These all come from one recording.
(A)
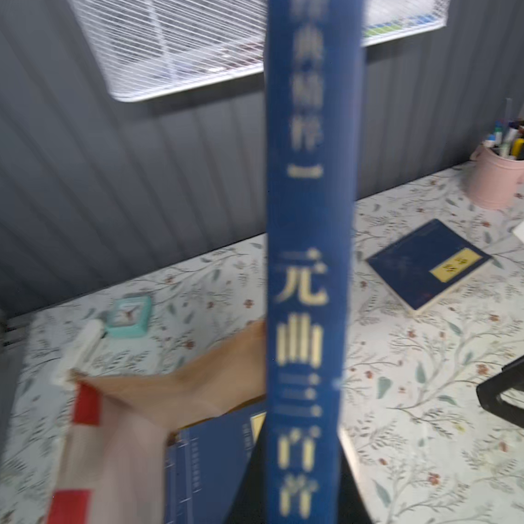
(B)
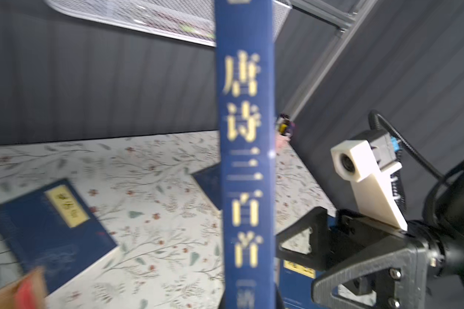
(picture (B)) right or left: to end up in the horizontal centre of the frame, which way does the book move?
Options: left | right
right
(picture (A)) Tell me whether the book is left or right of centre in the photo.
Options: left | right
right
